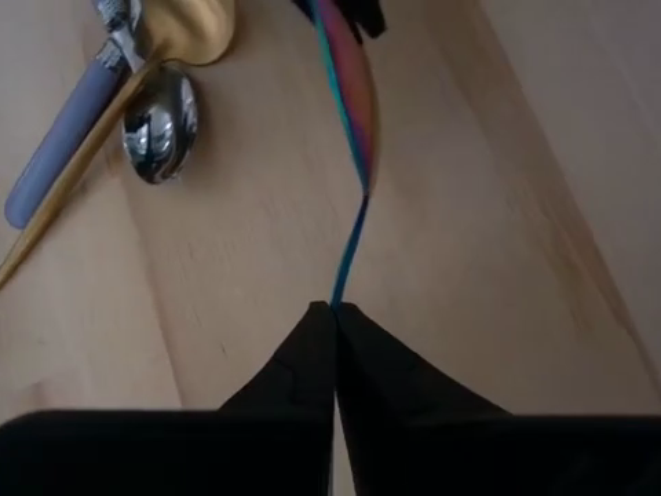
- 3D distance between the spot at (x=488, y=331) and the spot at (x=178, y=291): 105 mm
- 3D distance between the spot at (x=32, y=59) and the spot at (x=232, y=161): 123 mm
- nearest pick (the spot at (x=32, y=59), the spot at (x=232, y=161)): The spot at (x=232, y=161)
